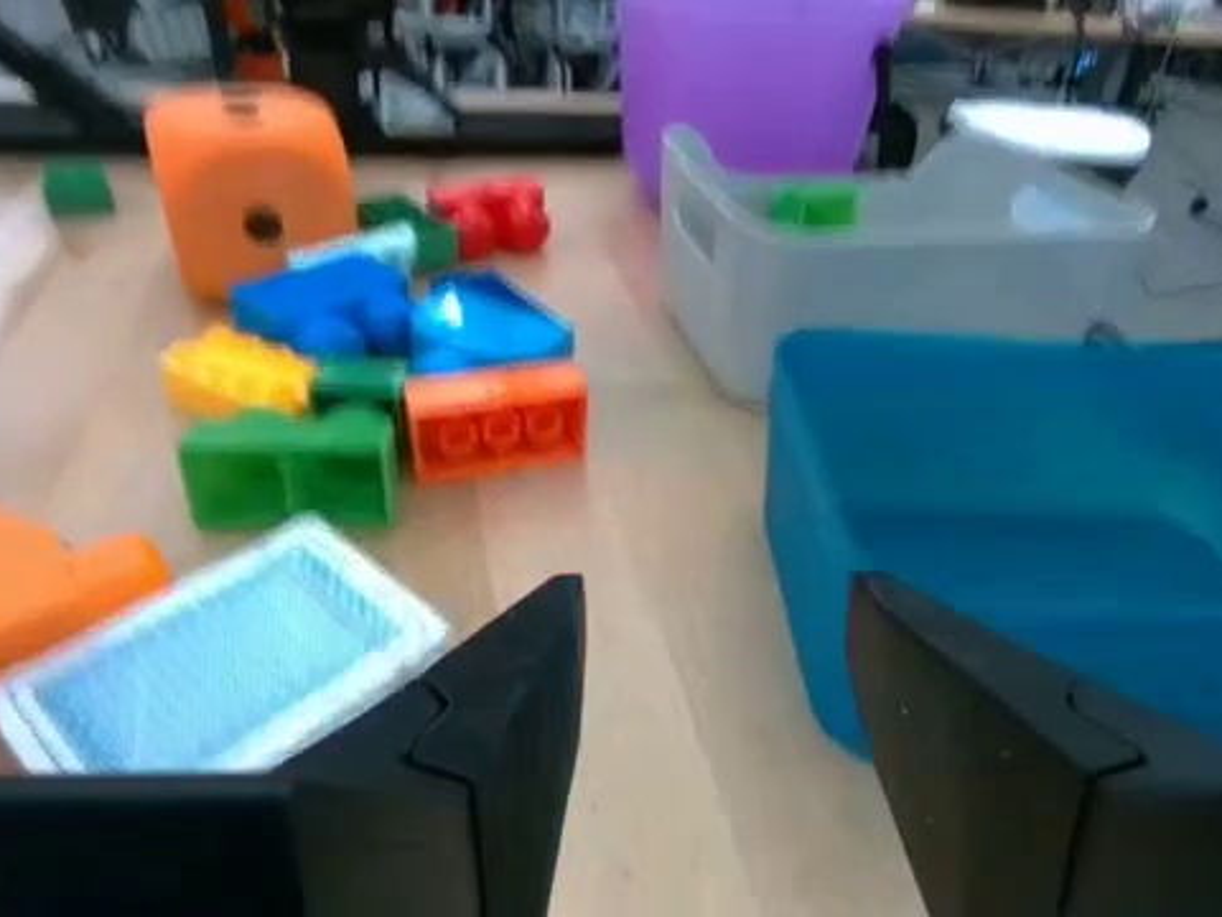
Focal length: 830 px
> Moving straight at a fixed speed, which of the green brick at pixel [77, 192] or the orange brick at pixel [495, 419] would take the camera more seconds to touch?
the green brick
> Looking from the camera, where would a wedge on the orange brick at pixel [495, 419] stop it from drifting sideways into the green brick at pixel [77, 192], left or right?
left
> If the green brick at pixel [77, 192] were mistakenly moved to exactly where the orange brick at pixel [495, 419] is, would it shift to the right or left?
right
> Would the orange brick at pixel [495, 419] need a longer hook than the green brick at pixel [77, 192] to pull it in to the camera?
no
